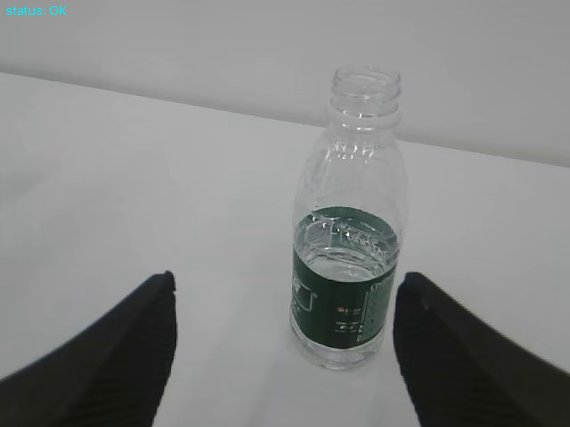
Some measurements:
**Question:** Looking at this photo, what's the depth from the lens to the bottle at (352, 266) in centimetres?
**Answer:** 21.5 cm

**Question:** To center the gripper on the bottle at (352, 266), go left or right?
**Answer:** Right

